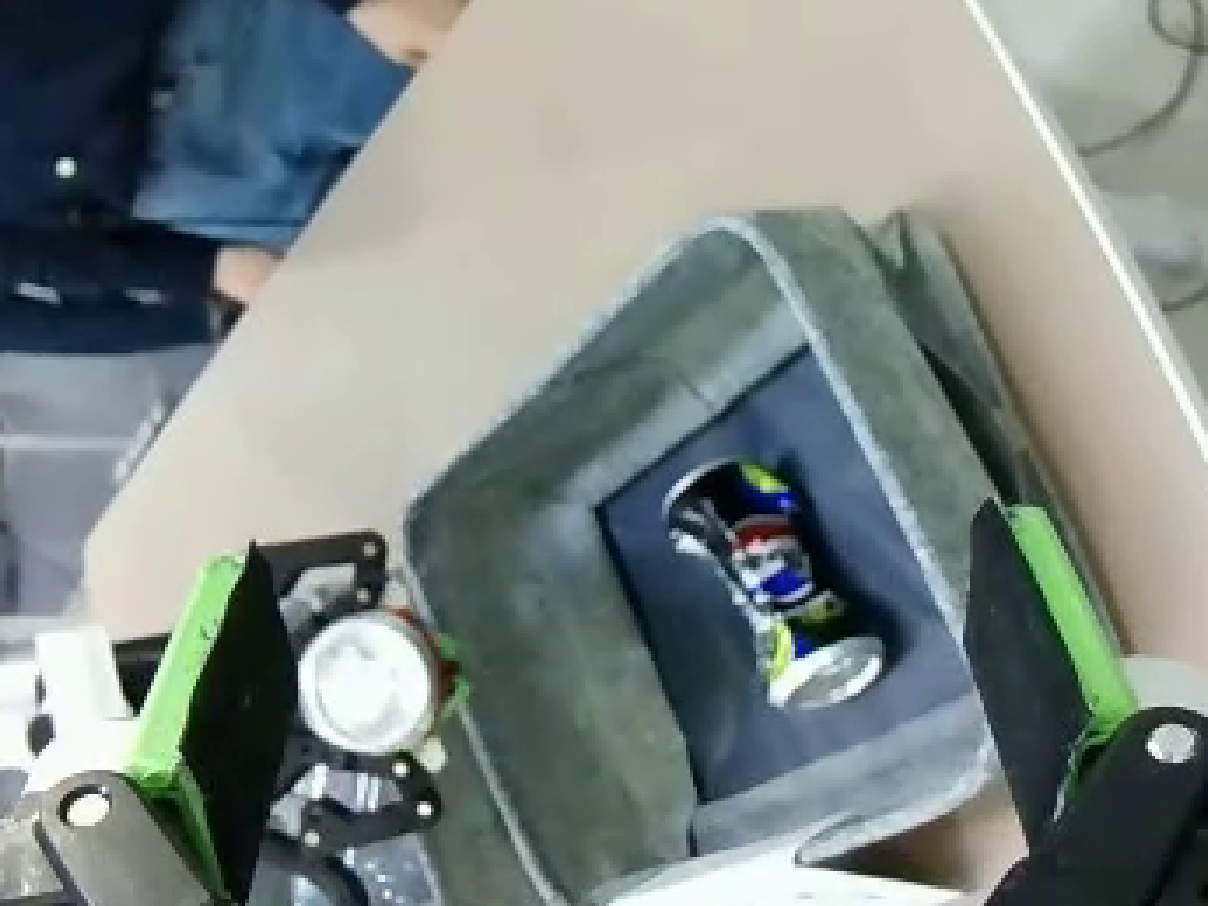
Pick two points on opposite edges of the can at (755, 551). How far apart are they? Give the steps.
Actual size ≈ 11.9 cm
Endpoints: (703, 465), (846, 701)
Size in pixels = √((846 − 703)² + (701 − 465)²) = 276 px
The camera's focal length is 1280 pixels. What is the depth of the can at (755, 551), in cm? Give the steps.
Depth = focal length × actual size / size in pixels = 1280 × 11.9 / 276 = 55.2 cm
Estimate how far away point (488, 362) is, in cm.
75.7
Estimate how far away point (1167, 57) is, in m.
1.279
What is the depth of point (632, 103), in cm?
66.7
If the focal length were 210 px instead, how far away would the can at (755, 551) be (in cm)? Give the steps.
Depth = focal length × actual size / size in pixels = 210 × 11.9 / 276 = 9.1 cm
